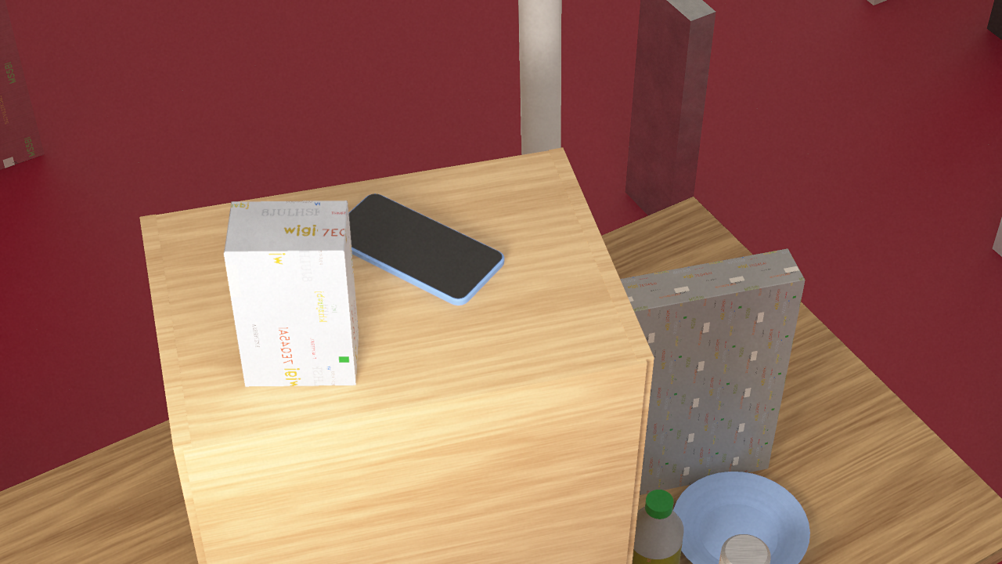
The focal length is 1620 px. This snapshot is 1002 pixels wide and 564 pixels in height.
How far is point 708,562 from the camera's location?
1.872m

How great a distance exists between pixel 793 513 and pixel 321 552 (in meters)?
0.663

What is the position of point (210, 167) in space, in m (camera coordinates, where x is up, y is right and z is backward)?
(0.261, -0.663, -3.702)

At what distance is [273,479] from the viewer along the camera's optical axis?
1.401 metres

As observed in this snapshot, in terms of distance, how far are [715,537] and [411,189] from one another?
61.2 cm

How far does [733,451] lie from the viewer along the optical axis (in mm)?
1939

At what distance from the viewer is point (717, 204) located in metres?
3.622

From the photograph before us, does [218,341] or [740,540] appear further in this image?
[740,540]

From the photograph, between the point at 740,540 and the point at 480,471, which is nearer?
the point at 480,471

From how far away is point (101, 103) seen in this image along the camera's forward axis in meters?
3.861

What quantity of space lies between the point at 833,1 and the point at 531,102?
96.85 inches

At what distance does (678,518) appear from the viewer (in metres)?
1.777

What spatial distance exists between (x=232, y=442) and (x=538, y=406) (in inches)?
10.53

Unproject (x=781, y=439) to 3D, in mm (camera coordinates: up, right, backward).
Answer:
(-196, 348, -2015)

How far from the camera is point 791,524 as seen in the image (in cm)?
190.9

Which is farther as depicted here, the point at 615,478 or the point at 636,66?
the point at 636,66

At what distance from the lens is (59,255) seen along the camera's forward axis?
3.496 meters
